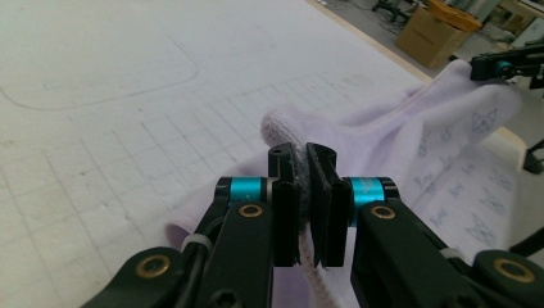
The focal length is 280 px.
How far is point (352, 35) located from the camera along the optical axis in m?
0.480

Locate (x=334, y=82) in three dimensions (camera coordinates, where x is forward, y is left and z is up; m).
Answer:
(0.336, -0.075, 0.086)

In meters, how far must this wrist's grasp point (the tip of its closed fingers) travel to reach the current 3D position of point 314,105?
0.188

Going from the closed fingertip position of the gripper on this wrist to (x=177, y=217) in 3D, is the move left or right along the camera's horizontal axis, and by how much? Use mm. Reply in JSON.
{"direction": "left", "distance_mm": 63}

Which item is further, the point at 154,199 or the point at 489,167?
the point at 489,167

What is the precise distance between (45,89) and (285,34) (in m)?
0.292

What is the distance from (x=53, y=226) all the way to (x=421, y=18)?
116.10 inches

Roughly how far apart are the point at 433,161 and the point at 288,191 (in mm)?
235

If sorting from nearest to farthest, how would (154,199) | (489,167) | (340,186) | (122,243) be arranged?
1. (340,186)
2. (122,243)
3. (154,199)
4. (489,167)

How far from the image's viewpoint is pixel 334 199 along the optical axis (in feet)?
0.259

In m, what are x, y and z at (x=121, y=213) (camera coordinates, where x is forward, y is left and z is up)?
(0.153, 0.083, -0.033)

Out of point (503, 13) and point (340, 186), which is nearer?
point (340, 186)

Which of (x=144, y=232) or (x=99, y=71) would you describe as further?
(x=99, y=71)

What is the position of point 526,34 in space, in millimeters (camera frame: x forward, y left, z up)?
(3362, -3085, 1455)

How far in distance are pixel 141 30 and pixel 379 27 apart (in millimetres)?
3123

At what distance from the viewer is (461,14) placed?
236.2 centimetres

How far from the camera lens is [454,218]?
238 millimetres

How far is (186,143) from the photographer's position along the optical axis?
20.2 centimetres

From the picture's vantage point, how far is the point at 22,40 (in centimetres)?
21.9

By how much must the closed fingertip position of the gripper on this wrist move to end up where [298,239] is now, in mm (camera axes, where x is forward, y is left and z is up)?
(-30, 2, -18)

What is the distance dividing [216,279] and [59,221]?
0.134 metres

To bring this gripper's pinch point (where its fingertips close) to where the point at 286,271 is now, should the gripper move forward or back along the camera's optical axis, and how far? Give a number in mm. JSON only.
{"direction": "forward", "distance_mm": 31}

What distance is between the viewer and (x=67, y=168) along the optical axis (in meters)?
0.160

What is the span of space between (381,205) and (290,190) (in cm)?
2.5

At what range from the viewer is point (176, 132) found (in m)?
0.205

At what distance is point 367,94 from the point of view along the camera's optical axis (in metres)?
0.345

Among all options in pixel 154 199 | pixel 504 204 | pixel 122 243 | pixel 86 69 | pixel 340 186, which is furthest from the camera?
pixel 504 204
